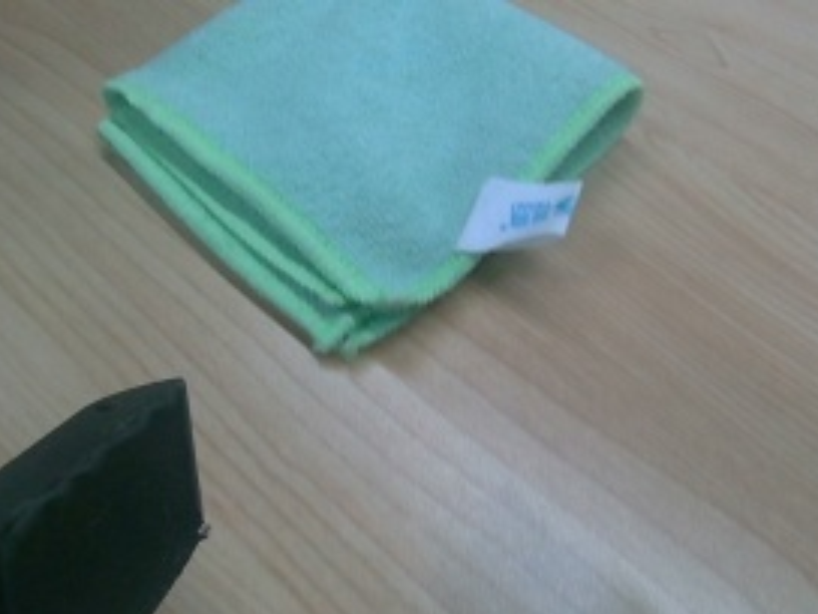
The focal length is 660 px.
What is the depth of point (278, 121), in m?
0.20
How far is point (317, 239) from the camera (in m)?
0.18
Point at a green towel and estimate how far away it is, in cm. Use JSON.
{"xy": [320, 127], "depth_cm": 19.6}
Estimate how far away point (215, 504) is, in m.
0.15
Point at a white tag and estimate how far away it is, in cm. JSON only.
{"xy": [518, 218], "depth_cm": 17.7}
